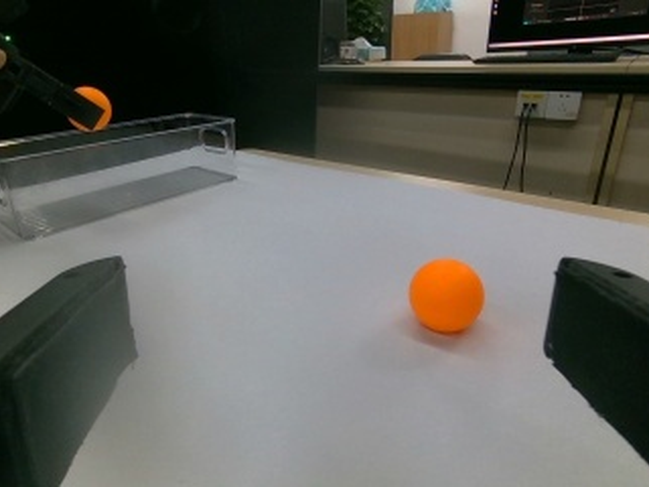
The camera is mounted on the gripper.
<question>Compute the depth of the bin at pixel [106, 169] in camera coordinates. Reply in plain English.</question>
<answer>I'd estimate 40.6 cm.</answer>
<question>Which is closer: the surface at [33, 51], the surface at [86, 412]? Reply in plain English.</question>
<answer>I'd say the surface at [86, 412].</answer>
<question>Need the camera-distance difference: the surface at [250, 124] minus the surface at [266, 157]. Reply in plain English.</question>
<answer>The surface at [250, 124] is farther by 51.0 cm.</answer>
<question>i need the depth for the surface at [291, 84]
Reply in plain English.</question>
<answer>The camera is 123.3 cm from the surface at [291, 84].</answer>
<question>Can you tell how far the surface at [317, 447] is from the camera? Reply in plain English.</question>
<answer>Around 17.8 cm.</answer>
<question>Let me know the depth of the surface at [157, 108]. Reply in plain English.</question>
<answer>Approximately 92.9 cm.</answer>
